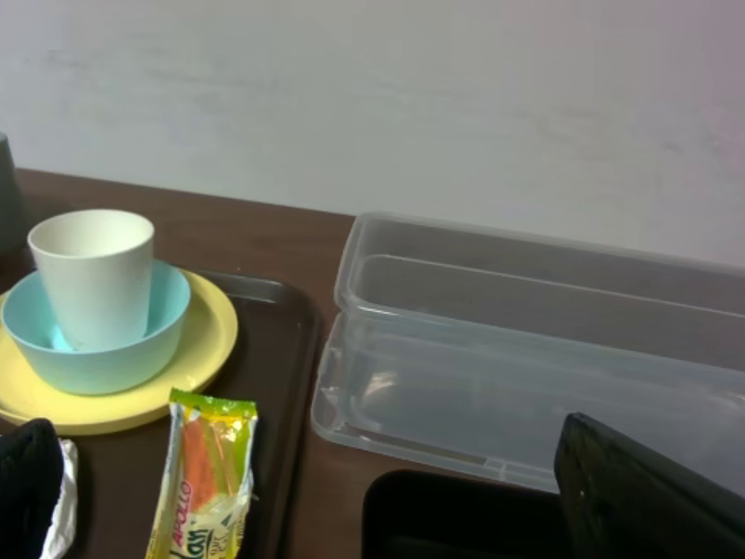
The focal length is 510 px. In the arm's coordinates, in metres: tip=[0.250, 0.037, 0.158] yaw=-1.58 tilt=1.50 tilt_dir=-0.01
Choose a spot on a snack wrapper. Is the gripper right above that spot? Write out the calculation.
Snack wrapper: pixel (207, 482)
Where the gripper would land: below the picture
Gap right in the picture ≈ -0.040 m
Gap up in the picture ≈ 0.109 m
Picture right, in the arm's axes = (cos(yaw), sin(yaw)) = (cos(-1.58), sin(-1.58)) = (-0.009, -1.000)
Picture up, in the arm's axes = (-sin(yaw), cos(yaw)) = (1.000, -0.009)
Move = gap right × picture right + gap up × picture up = -0.040 × (-0.009, -1.000) + 0.109 × (1.000, -0.009) = (0.109, 0.039) m
Goal = tip + move = (0.250, 0.037) + (0.109, 0.039) = (0.359, 0.076) m
Distance to move = √(0.109² + 0.039²) = 0.116 m
Lined up (within 0.02 m)? 0.116 ≥ 0.02, so no
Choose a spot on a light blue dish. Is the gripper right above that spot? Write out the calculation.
Light blue dish: pixel (107, 371)
Where the gripper would land: below the picture
Gap right in the picture ≈ -0.109 m
Gap up in the picture ≈ 0.169 m
Picture right, in the arm's axes = (cos(yaw), sin(yaw)) = (cos(-1.58), sin(-1.58)) = (-0.009, -1.000)
Picture up, in the arm's axes = (-sin(yaw), cos(yaw)) = (1.000, -0.009)
Move = gap right × picture right + gap up × picture up = -0.109 × (-0.009, -1.000) + 0.169 × (1.000, -0.009) = (0.170, 0.107) m
Goal = tip + move = (0.250, 0.037) + (0.170, 0.107) = (0.420, 0.144) m
Distance to move = √(0.170² + 0.107²) = 0.201 m
Lined up (within 0.02 m)? 0.201 ≥ 0.02, so no
